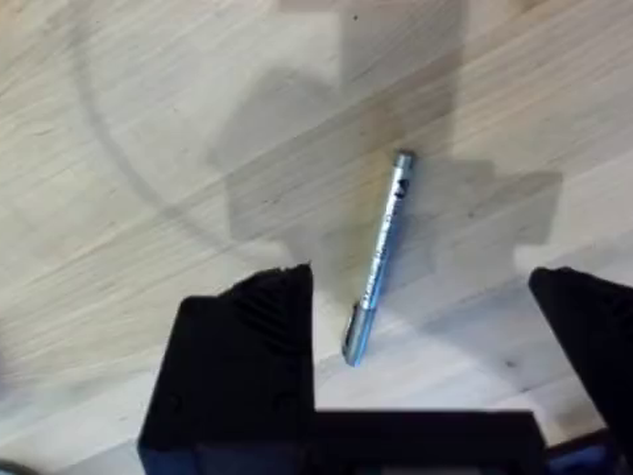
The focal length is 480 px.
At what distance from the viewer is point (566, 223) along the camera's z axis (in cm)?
27.6

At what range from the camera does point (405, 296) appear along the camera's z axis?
11.75 inches

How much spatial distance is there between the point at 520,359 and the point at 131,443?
0.937 ft

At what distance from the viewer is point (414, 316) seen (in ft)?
0.999

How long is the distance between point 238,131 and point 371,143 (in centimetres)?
7.1

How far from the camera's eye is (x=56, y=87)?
0.248 metres

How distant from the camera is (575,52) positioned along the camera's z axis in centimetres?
23.7

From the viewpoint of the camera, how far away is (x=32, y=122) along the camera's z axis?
0.255 meters

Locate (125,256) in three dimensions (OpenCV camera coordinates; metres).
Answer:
(-0.115, 0.012, 0.290)

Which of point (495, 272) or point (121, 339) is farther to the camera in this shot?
point (121, 339)

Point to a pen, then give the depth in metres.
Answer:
(377, 257), 0.280 metres

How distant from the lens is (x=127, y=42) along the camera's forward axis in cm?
23.8

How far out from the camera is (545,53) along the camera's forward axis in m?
0.237

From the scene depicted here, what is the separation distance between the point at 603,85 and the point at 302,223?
0.561ft

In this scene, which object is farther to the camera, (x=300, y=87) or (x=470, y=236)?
(x=470, y=236)

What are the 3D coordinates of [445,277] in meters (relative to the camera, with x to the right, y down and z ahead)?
(0.078, 0.025, 0.292)

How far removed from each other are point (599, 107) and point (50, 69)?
0.281 m

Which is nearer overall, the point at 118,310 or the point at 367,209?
the point at 367,209
